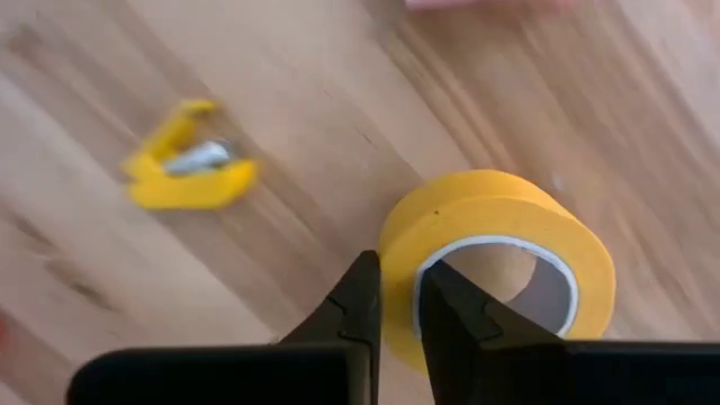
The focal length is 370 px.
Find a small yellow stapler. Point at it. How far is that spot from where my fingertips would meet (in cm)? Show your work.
Where the fingertips would meet: pixel (402, 266), depth ≈ 10.9 cm
Small yellow stapler: pixel (186, 178), depth ≈ 13.2 cm
Ahead = object depth − fingertip depth = 13.2 − 10.9 = 2.3 cm
Right of the fingertips ≈ -7.7 cm
Down from the fingertips ≈ -2.8 cm
Total distance = √(ahead² + right² + down²) = √(2.3² + (-7.7)² + (-2.8)²) = 8.5 cm
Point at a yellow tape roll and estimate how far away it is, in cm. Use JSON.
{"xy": [478, 207], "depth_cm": 10.1}
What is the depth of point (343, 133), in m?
0.127
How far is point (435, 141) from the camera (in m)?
0.125
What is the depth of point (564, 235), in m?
0.102
